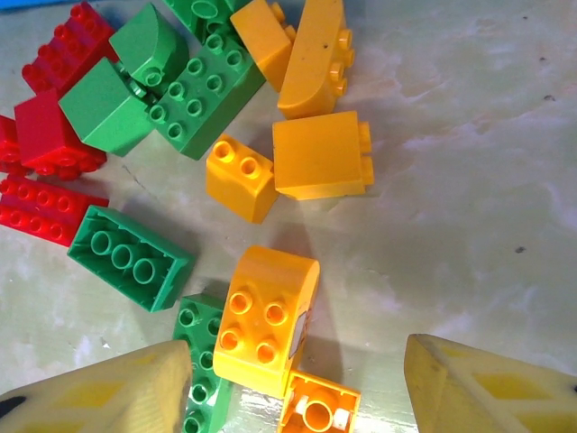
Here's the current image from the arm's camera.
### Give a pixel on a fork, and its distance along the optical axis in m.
The camera can't see the fork from here.

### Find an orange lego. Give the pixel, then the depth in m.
column 265, row 320, 0.144 m

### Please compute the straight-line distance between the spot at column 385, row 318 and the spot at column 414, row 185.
0.067 m

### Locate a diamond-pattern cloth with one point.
I can't see the diamond-pattern cloth here.

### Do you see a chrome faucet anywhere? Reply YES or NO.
NO

